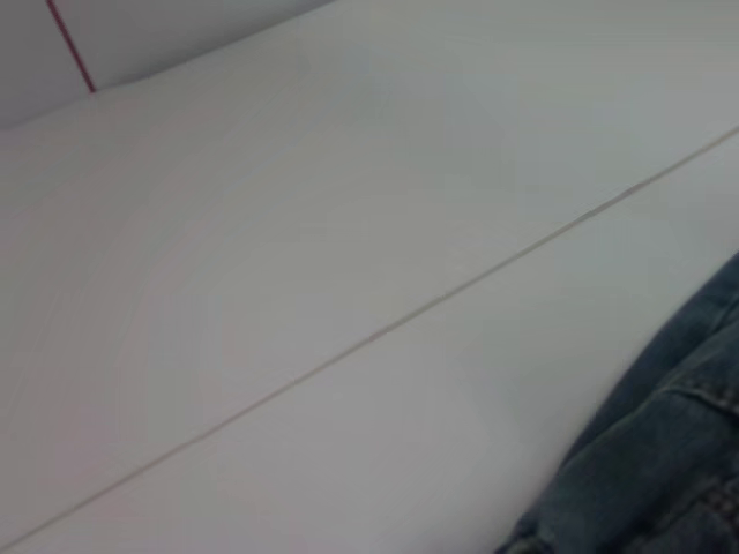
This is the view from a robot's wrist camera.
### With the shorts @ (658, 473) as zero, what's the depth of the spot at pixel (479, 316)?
About 4.3 inches.

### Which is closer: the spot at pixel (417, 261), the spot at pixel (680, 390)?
The spot at pixel (680, 390).

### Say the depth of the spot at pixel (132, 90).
About 29.9 inches.

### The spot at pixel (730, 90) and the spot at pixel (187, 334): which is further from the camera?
The spot at pixel (730, 90).

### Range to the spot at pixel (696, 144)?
About 17.8 inches.

